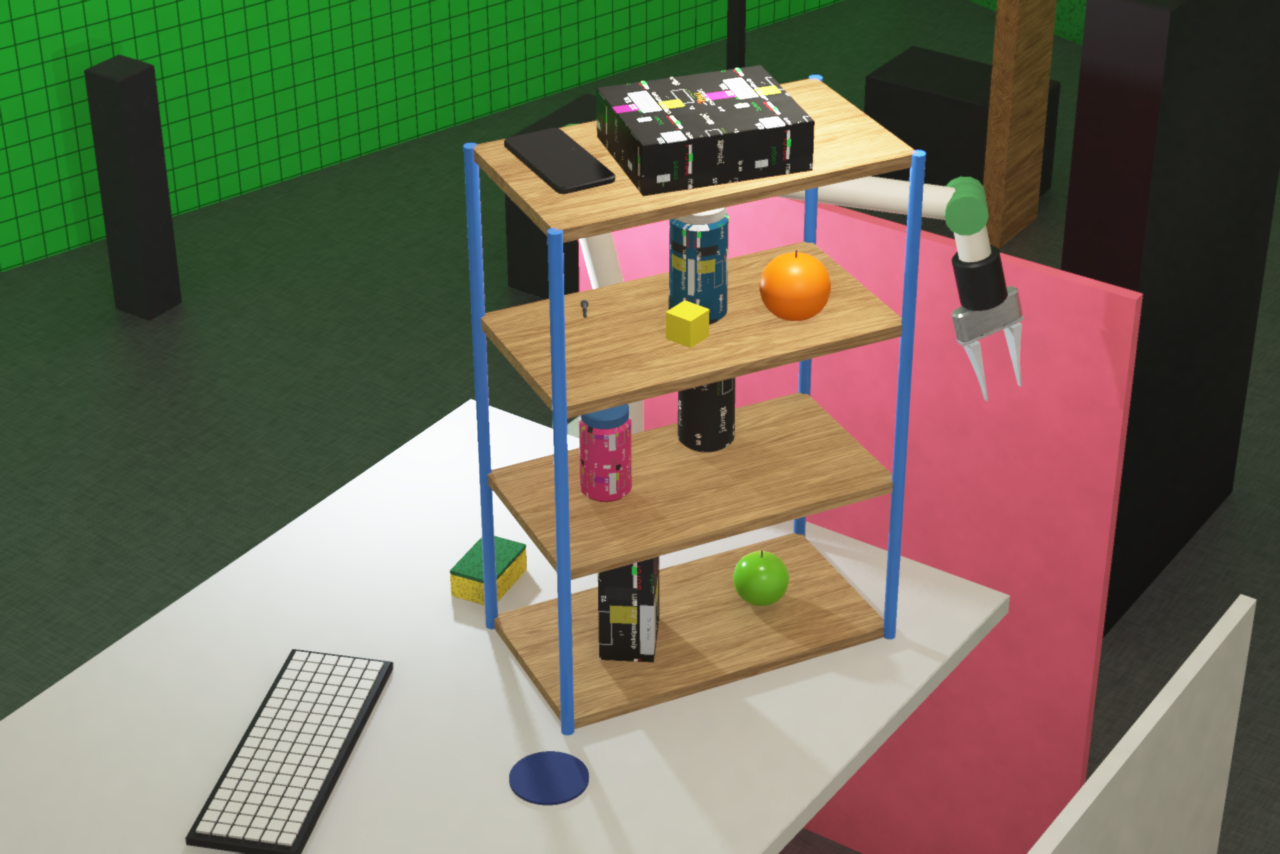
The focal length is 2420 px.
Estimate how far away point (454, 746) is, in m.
2.834
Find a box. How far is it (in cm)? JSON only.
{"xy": [704, 130], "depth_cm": 258.3}
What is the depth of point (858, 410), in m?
3.482
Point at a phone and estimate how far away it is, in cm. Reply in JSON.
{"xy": [559, 161], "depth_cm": 264.1}
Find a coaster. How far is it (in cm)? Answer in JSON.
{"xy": [549, 778], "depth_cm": 277.8}
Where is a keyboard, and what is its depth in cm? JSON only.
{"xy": [291, 755], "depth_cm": 279.5}
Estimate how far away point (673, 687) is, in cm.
290.4
